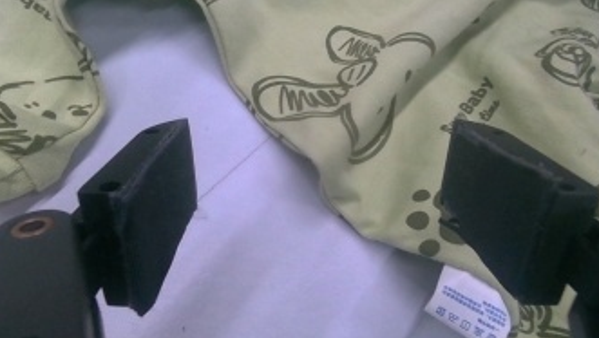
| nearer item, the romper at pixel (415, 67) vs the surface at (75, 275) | surface at (75, 275) |
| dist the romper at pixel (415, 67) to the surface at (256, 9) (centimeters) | 8 |
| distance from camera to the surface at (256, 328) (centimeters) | 13 |
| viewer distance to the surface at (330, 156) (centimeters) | 14 |
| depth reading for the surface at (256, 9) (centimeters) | 19 |
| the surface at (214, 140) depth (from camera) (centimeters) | 17 |
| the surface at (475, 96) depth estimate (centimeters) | 19 |
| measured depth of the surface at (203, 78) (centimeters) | 18 |
